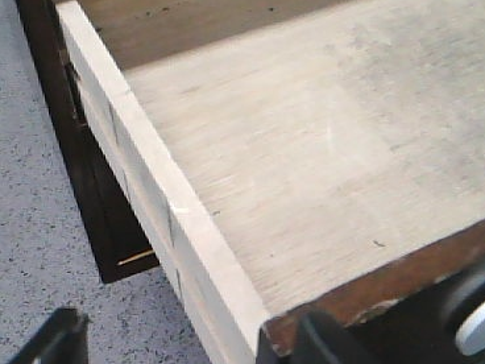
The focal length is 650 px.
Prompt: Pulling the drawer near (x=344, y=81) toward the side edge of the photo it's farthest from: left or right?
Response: left

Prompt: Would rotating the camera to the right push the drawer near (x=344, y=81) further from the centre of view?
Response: no

